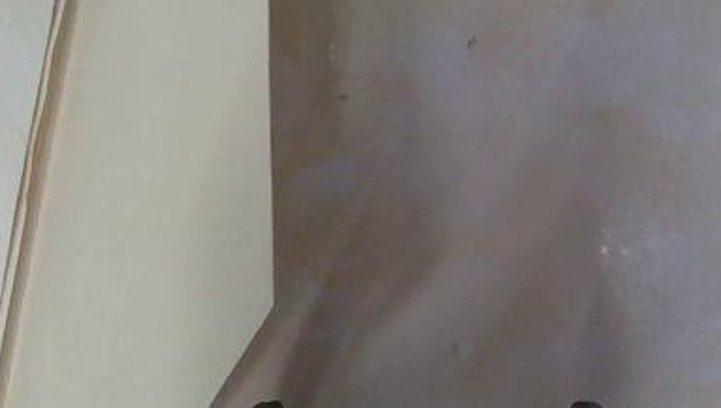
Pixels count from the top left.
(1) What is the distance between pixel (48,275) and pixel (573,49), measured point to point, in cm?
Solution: 10.1
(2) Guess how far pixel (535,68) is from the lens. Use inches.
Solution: 5.5
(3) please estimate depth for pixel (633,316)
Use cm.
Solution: 14.4
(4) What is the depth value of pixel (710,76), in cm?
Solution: 13.6
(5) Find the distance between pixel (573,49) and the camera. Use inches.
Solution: 5.4
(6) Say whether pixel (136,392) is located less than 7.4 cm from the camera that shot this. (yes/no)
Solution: No.
